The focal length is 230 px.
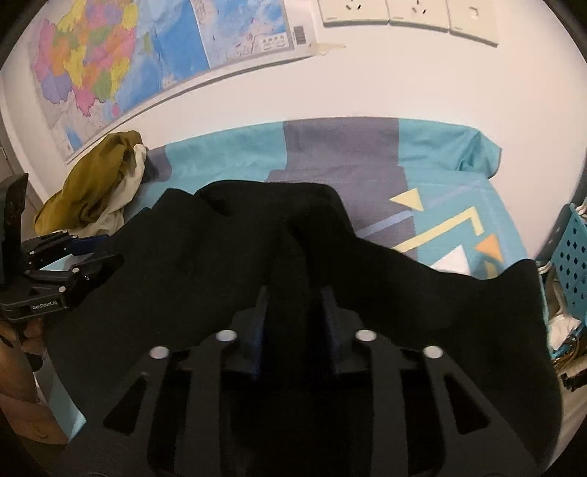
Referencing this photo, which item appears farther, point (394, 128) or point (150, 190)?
point (150, 190)

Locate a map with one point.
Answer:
[121,62]

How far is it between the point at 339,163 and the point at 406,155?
0.332 ft

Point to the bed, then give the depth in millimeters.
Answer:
(341, 146), 304 millimeters

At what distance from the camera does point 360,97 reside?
263 millimetres

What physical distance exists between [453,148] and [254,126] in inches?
12.34

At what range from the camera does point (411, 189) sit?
217 mm

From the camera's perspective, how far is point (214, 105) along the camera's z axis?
1.034 ft

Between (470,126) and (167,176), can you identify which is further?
(167,176)

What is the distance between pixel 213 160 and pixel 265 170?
0.377 ft

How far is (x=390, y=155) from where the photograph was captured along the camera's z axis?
0.286 m

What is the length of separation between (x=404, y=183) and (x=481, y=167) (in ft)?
0.570

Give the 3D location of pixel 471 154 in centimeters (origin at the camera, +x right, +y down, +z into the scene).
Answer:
(27.0, -12.9, 24.3)

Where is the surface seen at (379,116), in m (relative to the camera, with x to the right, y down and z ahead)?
(0.124, -0.176, 0.272)

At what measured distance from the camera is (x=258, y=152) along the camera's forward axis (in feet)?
1.134

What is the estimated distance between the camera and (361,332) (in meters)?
0.080

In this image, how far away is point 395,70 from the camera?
0.216 m

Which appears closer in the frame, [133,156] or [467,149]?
[467,149]

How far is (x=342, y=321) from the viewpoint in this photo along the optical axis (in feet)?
0.292
